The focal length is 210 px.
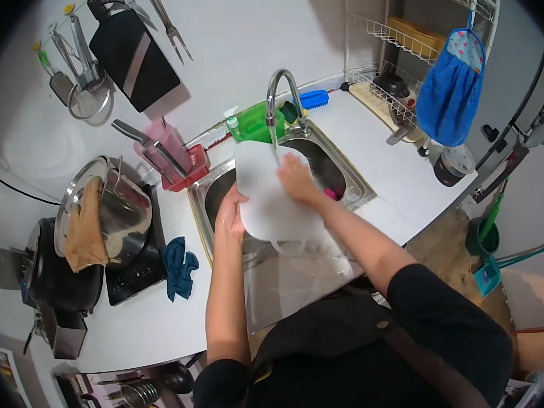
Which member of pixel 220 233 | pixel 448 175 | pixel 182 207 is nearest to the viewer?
pixel 220 233

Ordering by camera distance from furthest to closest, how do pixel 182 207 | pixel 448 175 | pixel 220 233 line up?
pixel 182 207, pixel 448 175, pixel 220 233

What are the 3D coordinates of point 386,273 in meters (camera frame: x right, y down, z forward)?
(0.171, 0.102, 0.265)

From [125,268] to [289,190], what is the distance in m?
0.535

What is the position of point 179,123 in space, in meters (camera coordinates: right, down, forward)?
(-0.308, -0.269, 0.609)

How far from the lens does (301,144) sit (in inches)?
26.06

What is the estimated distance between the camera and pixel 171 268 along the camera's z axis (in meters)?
0.497

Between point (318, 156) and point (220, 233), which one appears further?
point (318, 156)

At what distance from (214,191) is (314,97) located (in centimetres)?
47.6

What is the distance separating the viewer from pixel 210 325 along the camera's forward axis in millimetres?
317

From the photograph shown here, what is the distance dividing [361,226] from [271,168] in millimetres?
252

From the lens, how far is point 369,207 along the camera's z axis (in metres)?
0.495

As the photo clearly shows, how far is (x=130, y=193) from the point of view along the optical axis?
1.825 feet

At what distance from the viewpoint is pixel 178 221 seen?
601 mm

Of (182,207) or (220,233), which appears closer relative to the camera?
(220,233)

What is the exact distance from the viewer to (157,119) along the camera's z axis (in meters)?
0.514

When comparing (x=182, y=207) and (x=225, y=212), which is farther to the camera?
(x=182, y=207)

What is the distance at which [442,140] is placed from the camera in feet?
1.265

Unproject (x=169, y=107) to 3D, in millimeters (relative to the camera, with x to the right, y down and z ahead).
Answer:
(-298, -284, 507)

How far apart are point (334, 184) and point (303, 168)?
0.212 m

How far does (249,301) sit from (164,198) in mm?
460

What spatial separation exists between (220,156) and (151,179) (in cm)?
26.9

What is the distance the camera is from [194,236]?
0.566 meters
